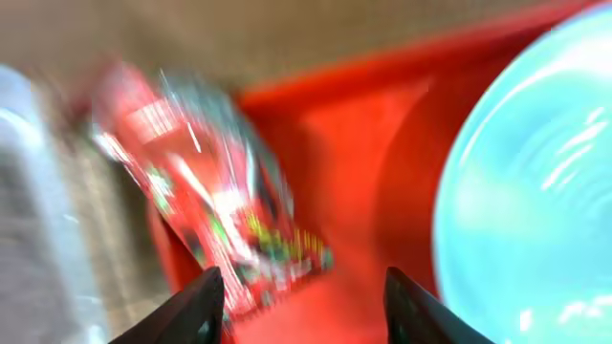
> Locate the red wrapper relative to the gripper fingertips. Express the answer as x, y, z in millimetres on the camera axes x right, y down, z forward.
(-47, -49, 16)
